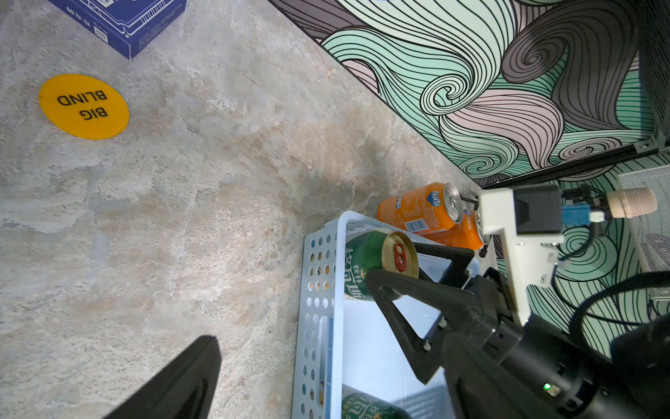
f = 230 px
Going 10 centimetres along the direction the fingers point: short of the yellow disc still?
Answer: yes
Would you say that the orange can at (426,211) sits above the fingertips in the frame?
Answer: yes
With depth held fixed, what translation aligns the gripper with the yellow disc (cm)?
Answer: left 19.4, up 7.8
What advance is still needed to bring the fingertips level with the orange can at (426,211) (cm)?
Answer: 22.3
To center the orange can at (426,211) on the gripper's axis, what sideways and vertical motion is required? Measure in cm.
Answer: right 13.1, down 5.4
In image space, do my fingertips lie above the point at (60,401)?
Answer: yes
